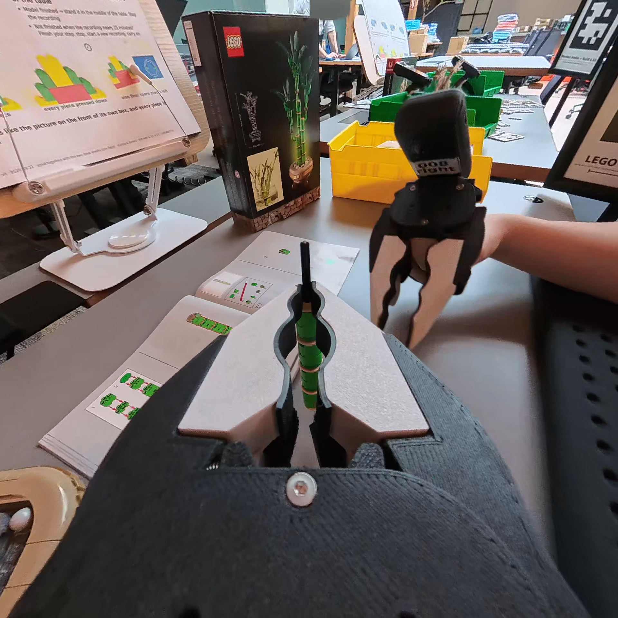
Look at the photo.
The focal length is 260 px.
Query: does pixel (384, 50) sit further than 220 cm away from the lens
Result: nope
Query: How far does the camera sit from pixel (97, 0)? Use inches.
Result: Around 11.5 in.
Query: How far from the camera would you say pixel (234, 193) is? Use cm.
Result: It's roughly 43.5 cm from the lens.
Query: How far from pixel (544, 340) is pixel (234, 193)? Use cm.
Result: About 46.7 cm apart.
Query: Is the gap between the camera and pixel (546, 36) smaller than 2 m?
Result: nope
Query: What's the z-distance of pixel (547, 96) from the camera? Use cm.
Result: Its depth is about 154.2 cm.
